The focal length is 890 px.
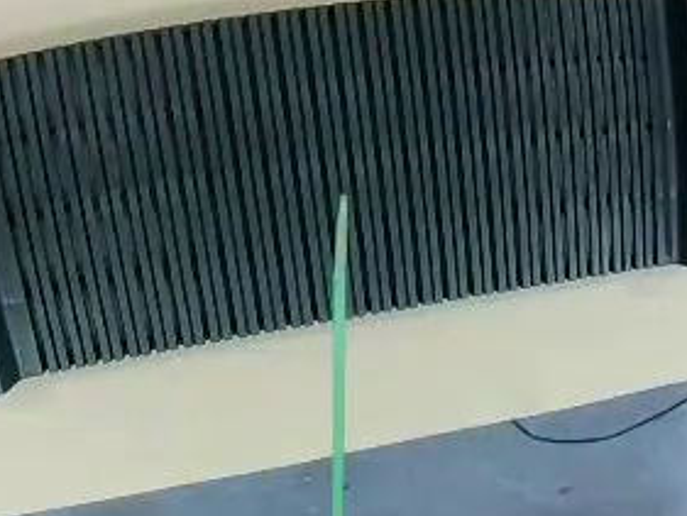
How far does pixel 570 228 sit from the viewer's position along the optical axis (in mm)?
522

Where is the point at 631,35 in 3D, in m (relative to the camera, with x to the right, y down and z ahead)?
(0.176, -0.140, 0.508)

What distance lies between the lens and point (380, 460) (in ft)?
5.079

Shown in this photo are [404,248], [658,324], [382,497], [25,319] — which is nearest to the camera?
[25,319]

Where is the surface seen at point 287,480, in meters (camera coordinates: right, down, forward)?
(-0.100, 0.396, 1.522)

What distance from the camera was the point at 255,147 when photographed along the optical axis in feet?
1.571

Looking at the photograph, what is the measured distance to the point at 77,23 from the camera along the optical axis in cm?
46.3

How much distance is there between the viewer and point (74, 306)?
0.473 meters

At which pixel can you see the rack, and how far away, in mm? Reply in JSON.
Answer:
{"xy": [321, 169], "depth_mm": 490}

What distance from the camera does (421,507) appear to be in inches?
62.35

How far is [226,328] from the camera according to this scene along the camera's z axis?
49.5 centimetres

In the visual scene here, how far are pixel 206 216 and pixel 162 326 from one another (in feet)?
0.224

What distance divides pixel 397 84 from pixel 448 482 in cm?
122.3

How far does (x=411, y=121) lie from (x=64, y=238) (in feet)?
0.669

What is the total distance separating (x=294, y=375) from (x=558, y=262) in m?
0.176

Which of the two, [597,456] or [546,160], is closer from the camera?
[546,160]

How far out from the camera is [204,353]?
513 millimetres
